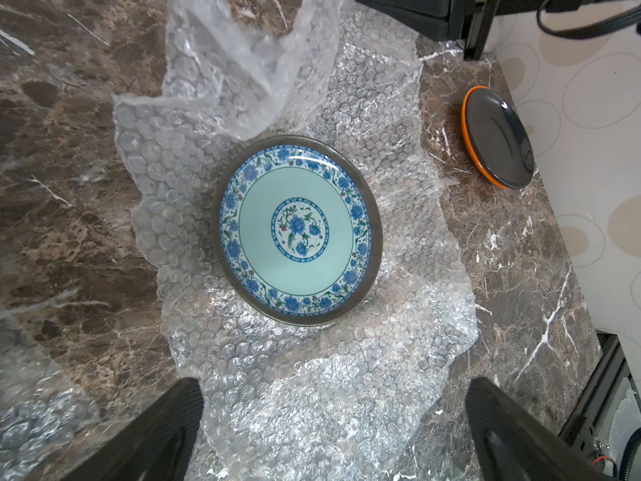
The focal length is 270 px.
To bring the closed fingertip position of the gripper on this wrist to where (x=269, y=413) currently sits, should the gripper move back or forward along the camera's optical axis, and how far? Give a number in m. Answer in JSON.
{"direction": "forward", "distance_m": 0.106}

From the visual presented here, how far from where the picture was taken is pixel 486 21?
6.69 inches

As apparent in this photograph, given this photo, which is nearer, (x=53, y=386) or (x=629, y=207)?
(x=53, y=386)

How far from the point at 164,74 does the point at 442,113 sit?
331 millimetres

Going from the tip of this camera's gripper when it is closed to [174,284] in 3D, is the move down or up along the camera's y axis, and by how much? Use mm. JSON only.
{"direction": "up", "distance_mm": 22}

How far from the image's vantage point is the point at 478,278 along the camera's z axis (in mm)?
337

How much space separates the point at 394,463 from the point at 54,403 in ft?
0.818

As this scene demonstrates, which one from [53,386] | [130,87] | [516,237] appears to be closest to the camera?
[53,386]

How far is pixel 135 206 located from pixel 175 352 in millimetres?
96

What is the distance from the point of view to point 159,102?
208 mm

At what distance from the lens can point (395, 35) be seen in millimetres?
351

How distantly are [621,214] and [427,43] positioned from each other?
1.437 ft

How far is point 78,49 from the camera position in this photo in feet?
0.627

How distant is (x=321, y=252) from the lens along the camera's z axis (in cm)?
24.3

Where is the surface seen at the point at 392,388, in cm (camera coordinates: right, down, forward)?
(6.8, 13.1, 25.2)

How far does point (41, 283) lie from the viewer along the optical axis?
16.2 cm

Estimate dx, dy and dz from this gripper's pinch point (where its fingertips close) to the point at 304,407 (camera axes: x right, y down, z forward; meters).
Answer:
(-0.017, 0.073, 0.118)

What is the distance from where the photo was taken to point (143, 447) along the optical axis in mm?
70

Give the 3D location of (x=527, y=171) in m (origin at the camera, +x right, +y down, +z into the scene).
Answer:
(0.311, -0.097, 0.390)

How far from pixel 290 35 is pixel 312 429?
1.117 ft

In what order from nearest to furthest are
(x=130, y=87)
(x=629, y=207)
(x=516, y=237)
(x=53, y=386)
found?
(x=53, y=386) < (x=130, y=87) < (x=516, y=237) < (x=629, y=207)

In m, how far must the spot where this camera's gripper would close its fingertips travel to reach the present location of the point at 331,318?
0.124

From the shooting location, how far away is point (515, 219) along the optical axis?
1.320 ft

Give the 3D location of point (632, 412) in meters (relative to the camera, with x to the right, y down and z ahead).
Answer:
(0.554, 0.285, 0.450)

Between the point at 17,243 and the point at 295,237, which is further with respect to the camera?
the point at 295,237

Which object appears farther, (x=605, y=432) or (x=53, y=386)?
(x=605, y=432)

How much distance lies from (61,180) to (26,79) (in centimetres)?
6.3
